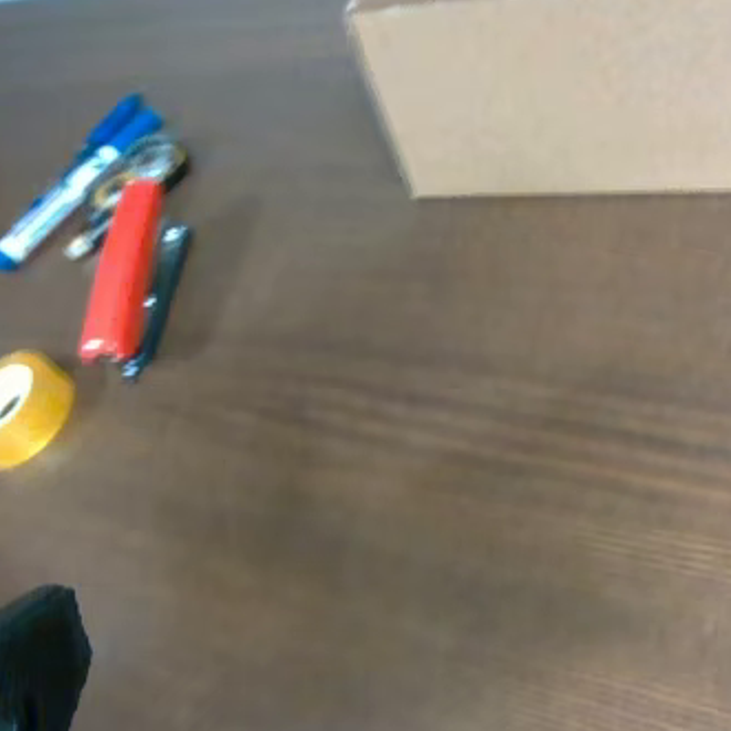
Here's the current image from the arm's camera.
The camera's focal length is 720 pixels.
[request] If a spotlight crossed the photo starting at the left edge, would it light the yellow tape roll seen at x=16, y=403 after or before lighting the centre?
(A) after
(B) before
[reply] B
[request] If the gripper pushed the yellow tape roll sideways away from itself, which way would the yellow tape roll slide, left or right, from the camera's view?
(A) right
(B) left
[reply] B
